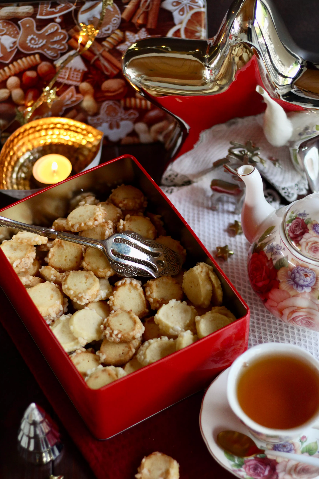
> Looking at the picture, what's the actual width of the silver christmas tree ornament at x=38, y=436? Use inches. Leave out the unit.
1.3
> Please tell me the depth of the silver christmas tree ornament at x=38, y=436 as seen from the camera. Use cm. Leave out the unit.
57.4
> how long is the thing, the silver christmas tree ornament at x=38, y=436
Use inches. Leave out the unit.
2.0
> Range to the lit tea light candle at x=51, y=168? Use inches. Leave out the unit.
29.2
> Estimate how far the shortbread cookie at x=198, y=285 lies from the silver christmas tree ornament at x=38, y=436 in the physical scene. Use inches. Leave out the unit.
7.0
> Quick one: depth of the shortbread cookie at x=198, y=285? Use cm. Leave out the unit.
61.4
